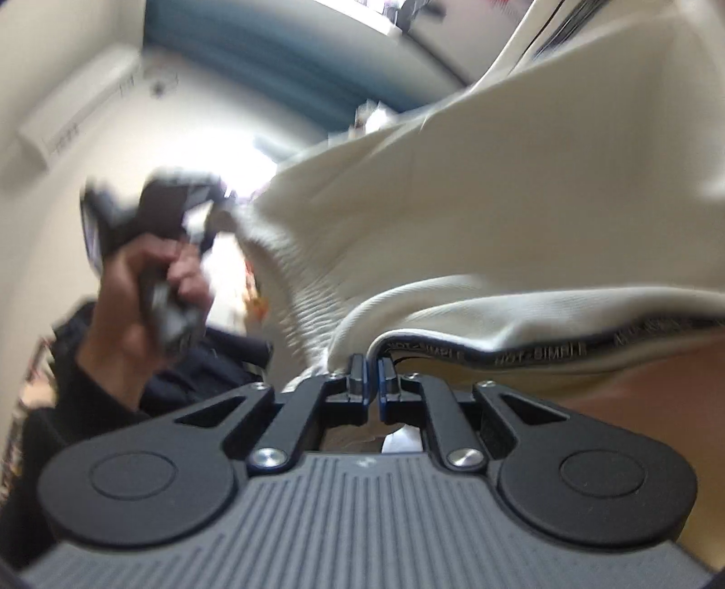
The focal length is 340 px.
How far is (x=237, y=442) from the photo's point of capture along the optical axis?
2.49 inches

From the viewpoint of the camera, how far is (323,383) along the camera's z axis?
92 mm

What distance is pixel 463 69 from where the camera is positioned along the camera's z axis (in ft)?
4.69

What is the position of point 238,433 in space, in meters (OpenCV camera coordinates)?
(-0.029, 0.033, 0.064)

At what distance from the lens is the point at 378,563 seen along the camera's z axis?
33 mm

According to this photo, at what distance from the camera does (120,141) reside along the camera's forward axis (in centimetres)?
138.0

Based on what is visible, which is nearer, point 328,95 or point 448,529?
point 448,529

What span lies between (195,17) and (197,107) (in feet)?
2.07

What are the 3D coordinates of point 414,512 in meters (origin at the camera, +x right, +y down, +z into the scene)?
(0.007, 0.036, 0.043)

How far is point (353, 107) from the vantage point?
5.819 feet

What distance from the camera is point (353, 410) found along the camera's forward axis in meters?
0.09

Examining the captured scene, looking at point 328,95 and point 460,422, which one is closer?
point 460,422

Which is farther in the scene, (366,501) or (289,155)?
(289,155)

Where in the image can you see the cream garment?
(499, 190)

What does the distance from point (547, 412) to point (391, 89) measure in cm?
195.5

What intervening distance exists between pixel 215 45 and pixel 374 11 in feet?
3.25

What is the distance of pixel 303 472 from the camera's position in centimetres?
5.3

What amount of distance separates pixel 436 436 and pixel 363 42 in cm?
196.8
